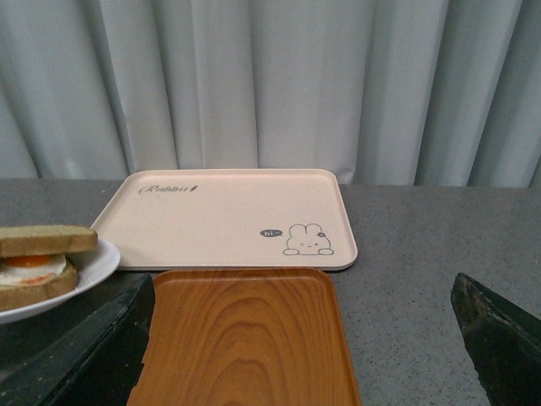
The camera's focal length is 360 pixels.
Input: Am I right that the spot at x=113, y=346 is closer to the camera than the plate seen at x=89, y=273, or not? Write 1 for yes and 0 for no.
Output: 1
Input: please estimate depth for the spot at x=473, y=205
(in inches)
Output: Close to 23.4 in.
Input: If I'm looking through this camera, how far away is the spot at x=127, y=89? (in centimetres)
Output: Around 56.7 cm.
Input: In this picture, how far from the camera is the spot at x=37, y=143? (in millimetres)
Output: Roughly 665 mm from the viewpoint.
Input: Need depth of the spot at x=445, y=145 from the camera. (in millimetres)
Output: It's 646 mm away.
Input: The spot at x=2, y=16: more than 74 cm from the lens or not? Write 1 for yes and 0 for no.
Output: 0
